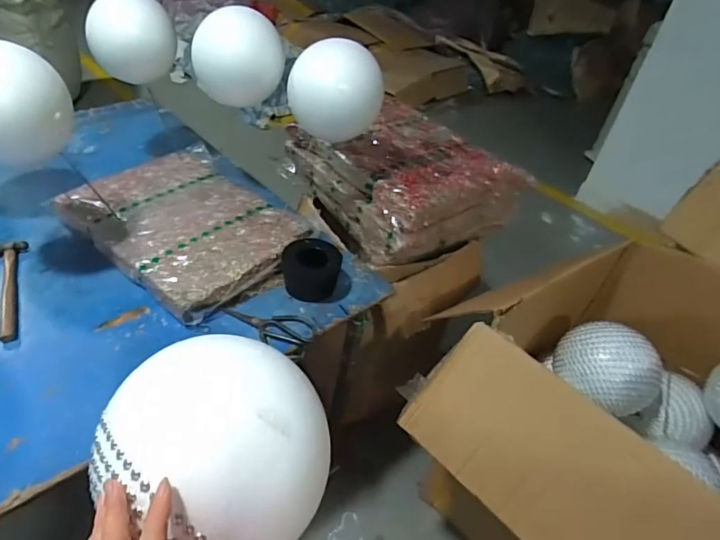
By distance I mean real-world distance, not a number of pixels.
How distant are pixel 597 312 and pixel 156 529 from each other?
53.99 inches

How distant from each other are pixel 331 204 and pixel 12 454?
2.892 ft

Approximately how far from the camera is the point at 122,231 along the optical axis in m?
0.960

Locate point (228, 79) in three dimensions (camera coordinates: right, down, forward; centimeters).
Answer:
(-28.0, -40.2, 97.9)

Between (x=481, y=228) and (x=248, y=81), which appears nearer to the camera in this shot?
(x=248, y=81)

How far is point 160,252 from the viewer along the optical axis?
2.955 ft

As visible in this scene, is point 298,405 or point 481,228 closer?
point 298,405

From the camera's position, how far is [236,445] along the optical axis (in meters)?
0.332

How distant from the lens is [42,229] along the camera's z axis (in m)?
1.019

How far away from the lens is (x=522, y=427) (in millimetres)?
863

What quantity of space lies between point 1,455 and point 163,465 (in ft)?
1.601

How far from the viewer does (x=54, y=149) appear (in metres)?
0.769

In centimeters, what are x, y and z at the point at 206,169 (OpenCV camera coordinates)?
(-41.6, -27.3, 124.6)

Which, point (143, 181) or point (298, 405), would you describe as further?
point (143, 181)

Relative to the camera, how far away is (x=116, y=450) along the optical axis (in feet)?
1.075

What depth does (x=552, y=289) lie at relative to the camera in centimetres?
109.4

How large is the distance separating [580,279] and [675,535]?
0.559 meters

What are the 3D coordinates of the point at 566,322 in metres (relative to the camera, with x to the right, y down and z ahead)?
(0.551, 0.142, 1.344)

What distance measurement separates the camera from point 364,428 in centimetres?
147.5

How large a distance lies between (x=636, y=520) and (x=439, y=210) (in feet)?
2.097

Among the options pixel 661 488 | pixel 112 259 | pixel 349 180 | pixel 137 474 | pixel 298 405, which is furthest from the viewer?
pixel 349 180

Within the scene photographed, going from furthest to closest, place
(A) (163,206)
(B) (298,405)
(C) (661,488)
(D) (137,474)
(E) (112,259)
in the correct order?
(A) (163,206) → (E) (112,259) → (C) (661,488) → (B) (298,405) → (D) (137,474)

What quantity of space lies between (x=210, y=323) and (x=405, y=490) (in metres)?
0.918
